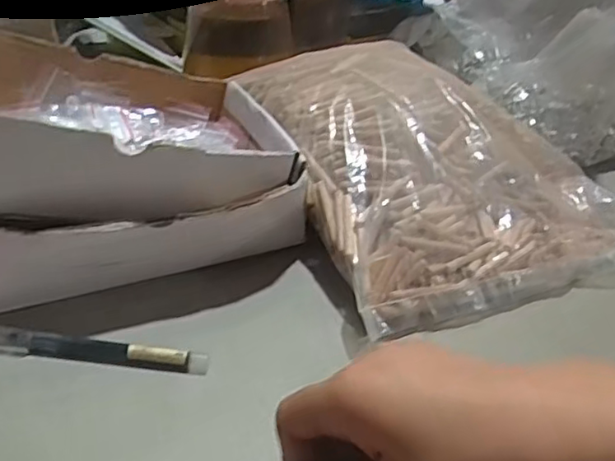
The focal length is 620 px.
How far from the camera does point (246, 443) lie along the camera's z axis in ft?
1.051

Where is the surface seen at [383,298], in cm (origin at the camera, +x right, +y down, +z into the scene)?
(4.8, 4.3, 39.3)

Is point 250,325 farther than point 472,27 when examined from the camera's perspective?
No

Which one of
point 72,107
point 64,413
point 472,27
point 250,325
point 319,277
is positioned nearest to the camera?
point 64,413

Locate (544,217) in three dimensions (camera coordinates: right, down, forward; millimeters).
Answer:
(185, -10, 485)

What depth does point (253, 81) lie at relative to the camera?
1.828 feet

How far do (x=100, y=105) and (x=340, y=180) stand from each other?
21.5 cm

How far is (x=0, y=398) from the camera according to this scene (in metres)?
0.326

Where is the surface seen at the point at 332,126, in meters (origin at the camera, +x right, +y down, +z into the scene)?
(0.019, -0.079, 0.470)

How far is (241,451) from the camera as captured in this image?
31.6 cm

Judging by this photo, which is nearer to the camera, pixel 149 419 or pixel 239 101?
pixel 149 419

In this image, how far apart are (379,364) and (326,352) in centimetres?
13.1

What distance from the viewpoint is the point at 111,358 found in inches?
13.98

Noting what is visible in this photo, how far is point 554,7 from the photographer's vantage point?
0.696 metres

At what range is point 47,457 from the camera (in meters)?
0.297

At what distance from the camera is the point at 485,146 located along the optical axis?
1.589 feet

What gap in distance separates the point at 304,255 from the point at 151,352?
147mm

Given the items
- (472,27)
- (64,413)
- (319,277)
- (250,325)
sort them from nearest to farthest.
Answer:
1. (64,413)
2. (250,325)
3. (319,277)
4. (472,27)

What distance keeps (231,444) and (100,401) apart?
7.4 cm

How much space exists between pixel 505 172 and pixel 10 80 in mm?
382

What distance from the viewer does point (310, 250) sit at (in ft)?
1.520

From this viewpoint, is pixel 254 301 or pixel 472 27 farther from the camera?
pixel 472 27

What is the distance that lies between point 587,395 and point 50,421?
25.1cm
